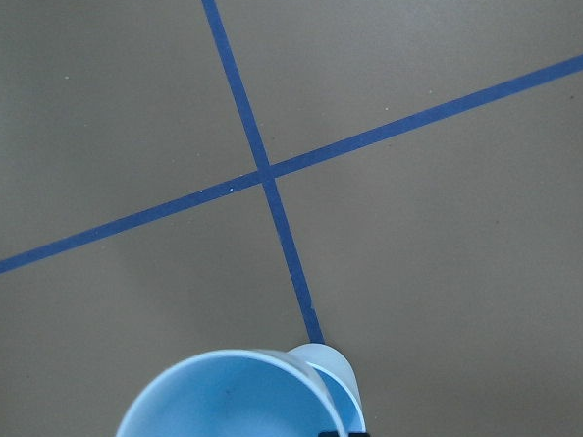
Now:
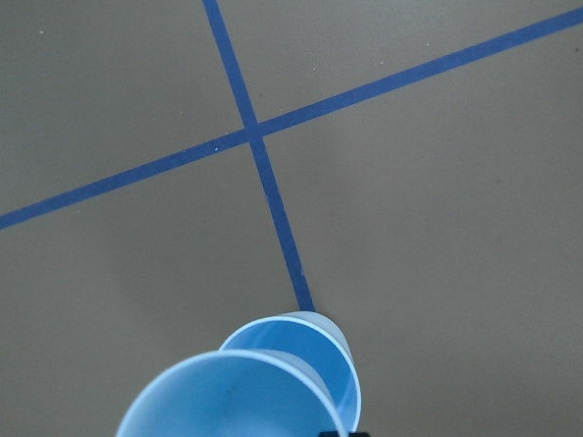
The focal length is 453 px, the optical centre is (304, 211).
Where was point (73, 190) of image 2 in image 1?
[98, 226]
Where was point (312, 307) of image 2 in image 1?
[322, 339]
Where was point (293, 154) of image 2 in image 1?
[304, 195]
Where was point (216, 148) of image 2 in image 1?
[231, 189]
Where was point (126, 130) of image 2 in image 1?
[147, 170]
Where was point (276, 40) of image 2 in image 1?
[287, 87]
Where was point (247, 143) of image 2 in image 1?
[260, 184]
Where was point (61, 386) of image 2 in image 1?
[89, 409]
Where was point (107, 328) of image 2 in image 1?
[131, 356]
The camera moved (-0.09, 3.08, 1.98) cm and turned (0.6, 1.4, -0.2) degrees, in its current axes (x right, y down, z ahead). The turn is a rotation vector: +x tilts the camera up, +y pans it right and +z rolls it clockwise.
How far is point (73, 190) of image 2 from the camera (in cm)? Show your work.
Match in image 1: (98, 226)
Lens distortion: small
Corrected for the turn = (98, 226) rotated by (-0.6, -1.4, 0.2) degrees = (84, 230)
Shift in y = 230 - 190 = 40 px
Pixels from centre = 230 - 211 = 19 px
Depth = (focal length * move down - pixels from centre * move ahead) / shift = (453 * 3.08 - 19 * 1.98) / 40 = (1395.24 - 37.62) / 40 = 1357.62 / 40 = 33.9 cm
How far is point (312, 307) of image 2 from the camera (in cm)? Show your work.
Match in image 1: (322, 339)
Lens distortion: small
Corrected for the turn = (322, 339) rotated by (-0.6, -1.4, 0.2) degrees = (311, 344)
Shift in y = 344 - 307 = 37 px
Pixels from centre = 344 - 211 = 133 px
Depth = (focal length * move down - pixels from centre * move ahead) / shift = (453 * 3.08 - 133 * 1.98) / 37 = (1395.24 - 263.34) / 37 = 1131.9 / 37 = 30.6 cm
